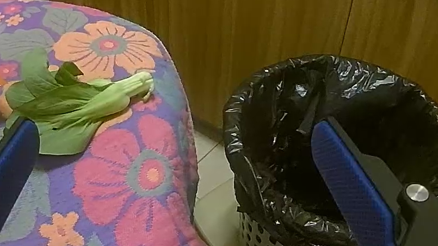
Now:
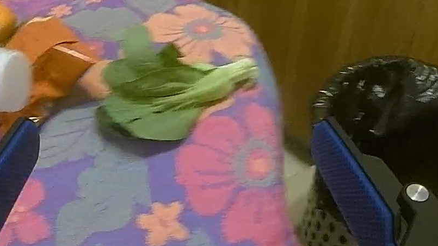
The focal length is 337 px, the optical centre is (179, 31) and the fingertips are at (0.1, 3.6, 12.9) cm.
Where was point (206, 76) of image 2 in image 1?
[102, 92]
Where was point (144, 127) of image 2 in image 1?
[43, 143]
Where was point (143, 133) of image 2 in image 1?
[42, 149]
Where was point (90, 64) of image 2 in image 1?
out of view
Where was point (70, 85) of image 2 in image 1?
out of view
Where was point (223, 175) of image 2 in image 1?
[117, 185]
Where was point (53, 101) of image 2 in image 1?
out of view
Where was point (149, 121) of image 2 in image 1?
[48, 137]
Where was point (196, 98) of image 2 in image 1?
[92, 113]
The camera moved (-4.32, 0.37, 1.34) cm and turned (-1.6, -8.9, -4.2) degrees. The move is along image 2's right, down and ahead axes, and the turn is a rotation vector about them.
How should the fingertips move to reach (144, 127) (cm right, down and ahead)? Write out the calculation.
In image 1: (43, 143)
Lens distortion: too large to triangulate
Estimated depth ≈ 21.8 cm
Right of the camera ≈ -2.3 cm
Down from the camera ≈ 6.4 cm
From the fingertips = (right, down, depth) - fingertips = (-2.3, 6.4, 21.8) - (0.1, 3.6, 12.9) = (-2.4, 2.8, 8.9) cm
Between the fingers? no
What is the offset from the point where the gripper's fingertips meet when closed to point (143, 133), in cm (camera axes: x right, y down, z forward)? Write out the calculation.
In image 1: (42, 149)
Lens distortion: too large to triangulate
Estimated depth ≈ 21.5 cm
Right of the camera ≈ -2.3 cm
Down from the camera ≈ 6.8 cm
From the fingertips = (right, down, depth) - fingertips = (-2.3, 6.8, 21.5) - (0.1, 3.6, 12.9) = (-2.4, 3.2, 8.6) cm
Between the fingers? no
